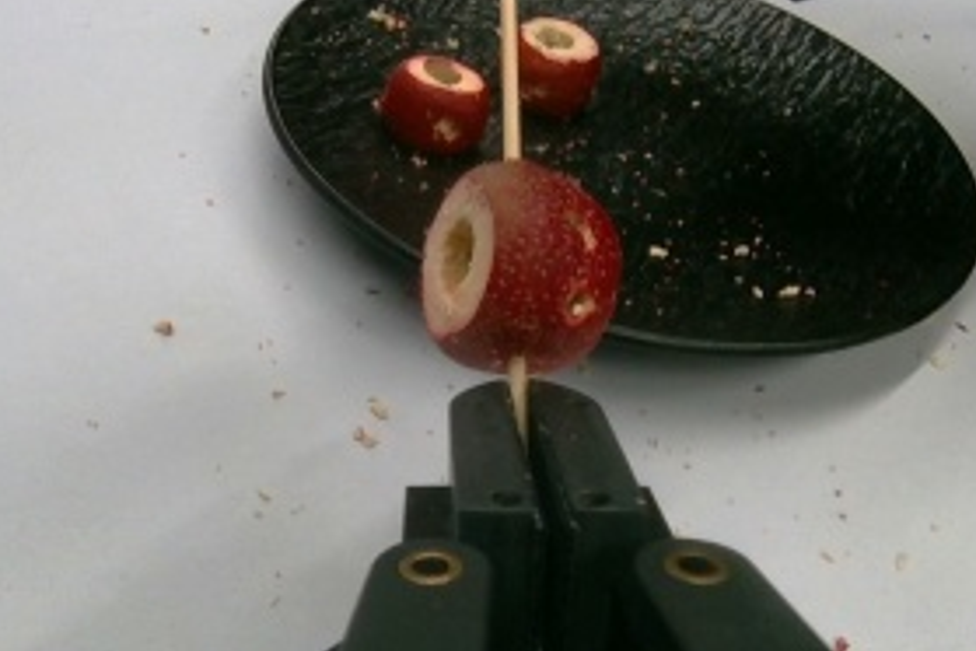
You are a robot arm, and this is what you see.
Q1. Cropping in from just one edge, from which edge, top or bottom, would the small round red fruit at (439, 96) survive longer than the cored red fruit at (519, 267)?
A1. bottom

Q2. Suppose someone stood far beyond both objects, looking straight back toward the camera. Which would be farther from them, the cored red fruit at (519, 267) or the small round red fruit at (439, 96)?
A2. the cored red fruit

